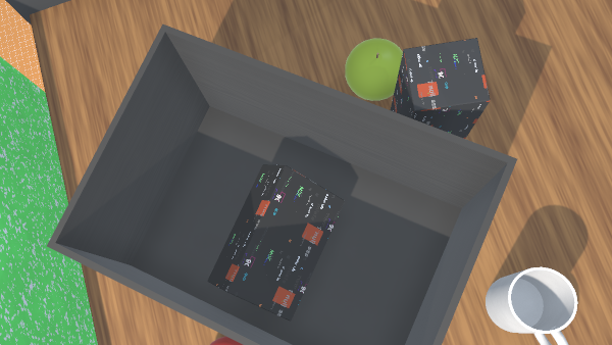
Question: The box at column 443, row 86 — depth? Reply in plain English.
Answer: 607 millimeters, roughly.

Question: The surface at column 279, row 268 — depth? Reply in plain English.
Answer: 692 millimeters, roughly.

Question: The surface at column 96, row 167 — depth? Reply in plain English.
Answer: 591 millimeters, roughly.

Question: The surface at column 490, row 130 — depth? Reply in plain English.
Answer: 801 millimeters, roughly.

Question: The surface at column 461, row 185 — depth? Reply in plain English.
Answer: 683 millimeters, roughly.

